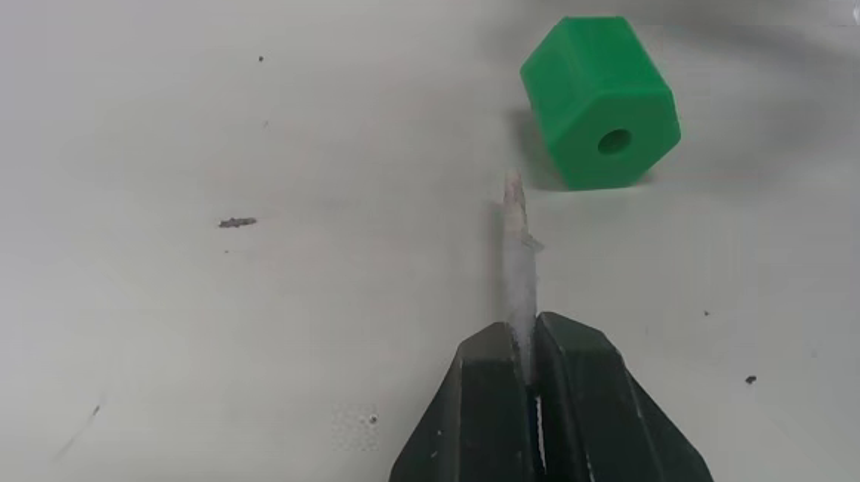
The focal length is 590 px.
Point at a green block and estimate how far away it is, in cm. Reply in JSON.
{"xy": [600, 96], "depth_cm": 11.5}
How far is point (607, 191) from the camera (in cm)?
13.4
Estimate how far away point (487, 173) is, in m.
0.13
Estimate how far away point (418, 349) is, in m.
0.10
